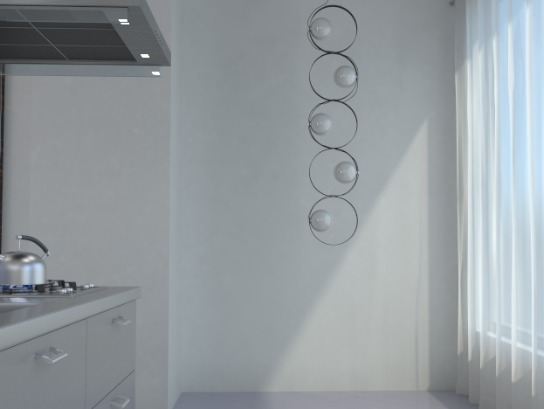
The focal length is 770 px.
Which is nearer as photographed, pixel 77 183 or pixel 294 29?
pixel 77 183

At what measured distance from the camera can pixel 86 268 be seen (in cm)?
518

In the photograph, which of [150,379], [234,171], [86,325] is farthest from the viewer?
[234,171]

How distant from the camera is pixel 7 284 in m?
3.12

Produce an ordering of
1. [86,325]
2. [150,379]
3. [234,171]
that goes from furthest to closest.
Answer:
[234,171] > [150,379] > [86,325]

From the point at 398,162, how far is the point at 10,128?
2886 millimetres

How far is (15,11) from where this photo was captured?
3010 mm

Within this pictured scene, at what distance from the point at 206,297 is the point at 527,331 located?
2580 mm

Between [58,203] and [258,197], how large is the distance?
1573mm

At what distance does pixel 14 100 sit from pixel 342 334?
2.94m

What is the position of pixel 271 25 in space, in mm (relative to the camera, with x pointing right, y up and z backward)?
(-5, 1417, -6163)

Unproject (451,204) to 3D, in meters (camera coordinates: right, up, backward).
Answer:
(1.42, 0.00, -6.09)

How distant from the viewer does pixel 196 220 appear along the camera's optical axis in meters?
6.07

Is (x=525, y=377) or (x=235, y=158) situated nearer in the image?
(x=525, y=377)

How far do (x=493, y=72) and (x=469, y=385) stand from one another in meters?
2.18

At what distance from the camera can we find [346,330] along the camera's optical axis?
6.03 meters

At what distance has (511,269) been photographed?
469 cm

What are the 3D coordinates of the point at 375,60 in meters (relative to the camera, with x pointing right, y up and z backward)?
(0.83, 1.14, -6.15)

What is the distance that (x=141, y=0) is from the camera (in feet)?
9.94

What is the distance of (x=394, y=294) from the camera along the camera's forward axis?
6.05 metres

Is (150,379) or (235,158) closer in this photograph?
(150,379)

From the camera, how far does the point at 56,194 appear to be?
520 cm

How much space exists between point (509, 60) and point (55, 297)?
299 centimetres
